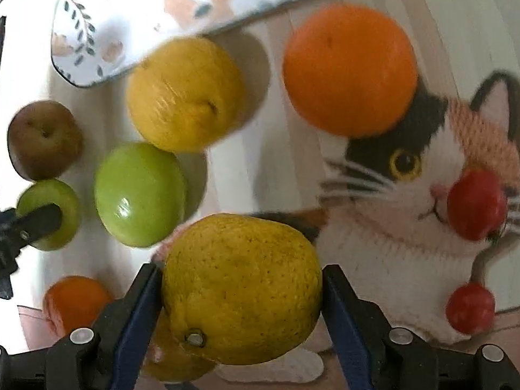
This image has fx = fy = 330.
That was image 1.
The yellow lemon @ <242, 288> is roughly 5.1 cm across.
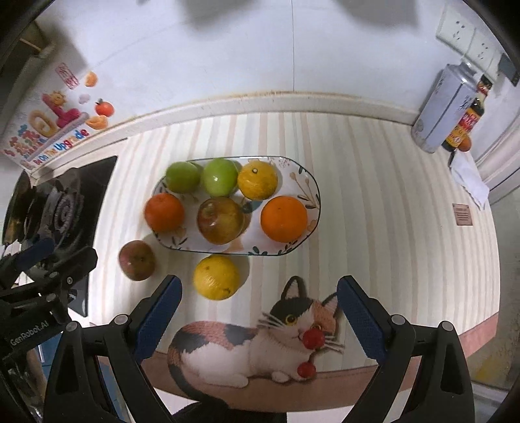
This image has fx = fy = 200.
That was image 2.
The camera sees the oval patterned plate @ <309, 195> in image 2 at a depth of 29.3 cm.
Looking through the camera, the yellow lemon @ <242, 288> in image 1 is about 9.1 cm away.
